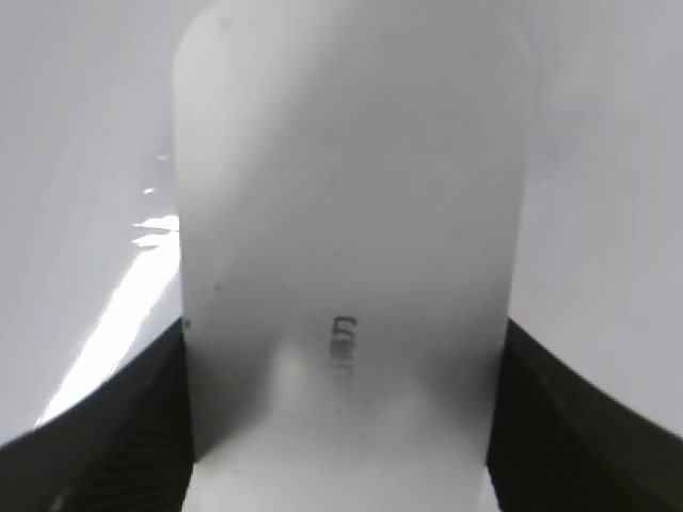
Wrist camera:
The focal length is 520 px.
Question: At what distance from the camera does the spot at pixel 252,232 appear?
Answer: The distance between the lens and the spot at pixel 252,232 is 3.7 inches.

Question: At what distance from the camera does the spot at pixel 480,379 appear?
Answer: The distance between the lens and the spot at pixel 480,379 is 4.1 inches.

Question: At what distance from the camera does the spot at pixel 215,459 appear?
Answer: The distance between the lens and the spot at pixel 215,459 is 4.2 inches.

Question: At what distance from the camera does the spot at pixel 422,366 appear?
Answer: The distance between the lens and the spot at pixel 422,366 is 3.9 inches.

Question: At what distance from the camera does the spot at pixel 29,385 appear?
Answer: The distance between the lens and the spot at pixel 29,385 is 7.8 inches.

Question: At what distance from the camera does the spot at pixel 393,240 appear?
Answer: The distance between the lens and the spot at pixel 393,240 is 3.7 inches.

